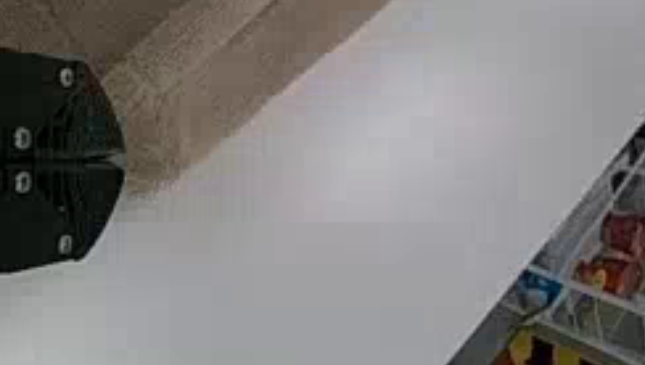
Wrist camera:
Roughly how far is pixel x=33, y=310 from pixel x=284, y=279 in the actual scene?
About 14.7 centimetres, straight-line.

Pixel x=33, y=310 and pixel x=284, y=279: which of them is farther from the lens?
Pixel x=284, y=279.

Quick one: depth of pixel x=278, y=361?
Depth: 38.0 centimetres.

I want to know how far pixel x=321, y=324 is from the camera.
Looks like 39.6 centimetres.

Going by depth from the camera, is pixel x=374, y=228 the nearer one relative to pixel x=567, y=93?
yes

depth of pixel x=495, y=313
Roughly 213.1 centimetres from the viewpoint.

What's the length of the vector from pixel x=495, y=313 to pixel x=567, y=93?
Roughly 174.7 centimetres in a straight line.

